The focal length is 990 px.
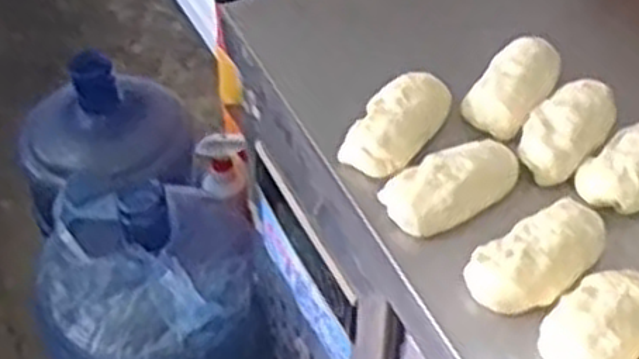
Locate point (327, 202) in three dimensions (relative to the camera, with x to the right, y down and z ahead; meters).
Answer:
(0.007, 0.019, 0.829)

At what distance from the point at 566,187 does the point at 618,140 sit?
2.13 inches

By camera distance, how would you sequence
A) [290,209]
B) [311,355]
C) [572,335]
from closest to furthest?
1. [572,335]
2. [290,209]
3. [311,355]

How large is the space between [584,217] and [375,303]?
0.663 ft

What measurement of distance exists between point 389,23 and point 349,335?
0.285 meters

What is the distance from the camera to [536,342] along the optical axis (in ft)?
2.096

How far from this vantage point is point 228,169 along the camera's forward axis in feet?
5.040

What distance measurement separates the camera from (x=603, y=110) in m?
0.751

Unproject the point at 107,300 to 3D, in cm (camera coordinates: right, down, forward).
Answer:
(-23.7, 13.5, 114.4)

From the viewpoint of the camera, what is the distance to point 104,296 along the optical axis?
1.143 m

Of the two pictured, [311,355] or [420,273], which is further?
[311,355]

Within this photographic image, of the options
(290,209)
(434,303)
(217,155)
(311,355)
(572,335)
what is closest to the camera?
(572,335)

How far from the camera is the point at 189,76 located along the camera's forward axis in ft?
6.382

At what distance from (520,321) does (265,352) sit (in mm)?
604

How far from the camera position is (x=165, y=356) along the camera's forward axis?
1.152m

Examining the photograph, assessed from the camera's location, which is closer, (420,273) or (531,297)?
(531,297)

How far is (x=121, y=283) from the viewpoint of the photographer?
1.136 meters

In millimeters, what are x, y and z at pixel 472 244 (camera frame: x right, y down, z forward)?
(107, 45, 692)

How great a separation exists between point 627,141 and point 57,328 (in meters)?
0.724

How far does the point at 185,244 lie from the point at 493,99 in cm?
56.2

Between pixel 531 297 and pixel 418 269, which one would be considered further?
pixel 418 269

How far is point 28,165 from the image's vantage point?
1.420 m

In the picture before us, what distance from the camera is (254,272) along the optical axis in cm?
117.3
